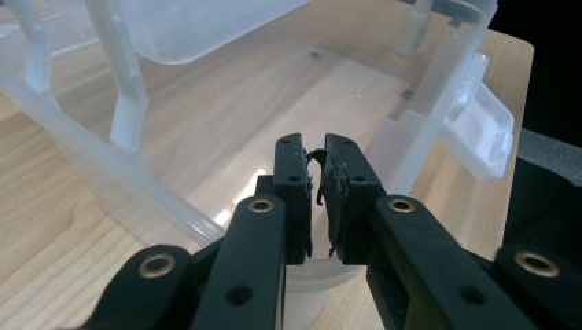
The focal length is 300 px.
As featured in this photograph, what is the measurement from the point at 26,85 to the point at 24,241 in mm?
110

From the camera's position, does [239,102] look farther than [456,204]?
Yes

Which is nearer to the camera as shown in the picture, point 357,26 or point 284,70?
point 284,70

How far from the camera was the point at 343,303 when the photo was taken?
17.6 centimetres

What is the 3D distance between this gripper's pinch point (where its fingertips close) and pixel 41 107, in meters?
0.115

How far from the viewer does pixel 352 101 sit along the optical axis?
31.0 cm

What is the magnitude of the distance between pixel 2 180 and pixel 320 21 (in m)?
0.406

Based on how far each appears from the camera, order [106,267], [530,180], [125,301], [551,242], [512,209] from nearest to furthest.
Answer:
1. [125,301]
2. [106,267]
3. [551,242]
4. [512,209]
5. [530,180]

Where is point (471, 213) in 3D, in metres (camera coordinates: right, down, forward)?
(0.140, 0.038, 0.229)

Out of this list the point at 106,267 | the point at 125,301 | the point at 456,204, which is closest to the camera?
the point at 125,301

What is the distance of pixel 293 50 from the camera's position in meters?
0.370

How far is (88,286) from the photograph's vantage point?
16.8 cm

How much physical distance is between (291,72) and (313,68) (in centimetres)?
2.8

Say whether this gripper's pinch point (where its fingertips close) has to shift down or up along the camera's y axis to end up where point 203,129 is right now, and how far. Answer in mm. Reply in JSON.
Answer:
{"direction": "up", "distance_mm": 38}

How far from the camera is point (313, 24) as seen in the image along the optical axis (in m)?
0.430

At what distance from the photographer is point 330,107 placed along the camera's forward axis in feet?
0.979

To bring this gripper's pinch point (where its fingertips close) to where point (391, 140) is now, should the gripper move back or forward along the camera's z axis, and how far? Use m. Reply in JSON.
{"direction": "forward", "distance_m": 0.028}

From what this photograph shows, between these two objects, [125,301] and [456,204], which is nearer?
[125,301]

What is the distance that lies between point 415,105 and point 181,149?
0.783ft

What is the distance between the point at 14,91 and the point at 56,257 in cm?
10.3

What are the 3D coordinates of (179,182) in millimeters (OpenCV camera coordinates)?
(-83, 13, 221)

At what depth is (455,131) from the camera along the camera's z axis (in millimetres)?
159

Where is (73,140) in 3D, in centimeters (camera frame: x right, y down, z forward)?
(-8.3, -0.9, 11.3)

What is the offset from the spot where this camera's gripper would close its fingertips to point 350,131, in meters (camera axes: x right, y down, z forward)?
(0.046, -0.039, 0.165)

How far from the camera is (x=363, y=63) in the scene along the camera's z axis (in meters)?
0.367

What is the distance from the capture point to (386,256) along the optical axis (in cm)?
7.2

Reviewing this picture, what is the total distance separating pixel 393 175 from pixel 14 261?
0.216 meters
